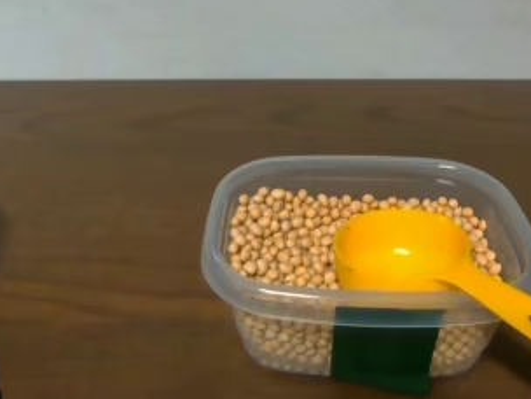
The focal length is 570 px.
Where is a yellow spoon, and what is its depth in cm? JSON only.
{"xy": [402, 247], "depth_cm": 29.1}
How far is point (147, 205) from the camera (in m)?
0.42
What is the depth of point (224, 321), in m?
0.32
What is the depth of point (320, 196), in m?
0.33
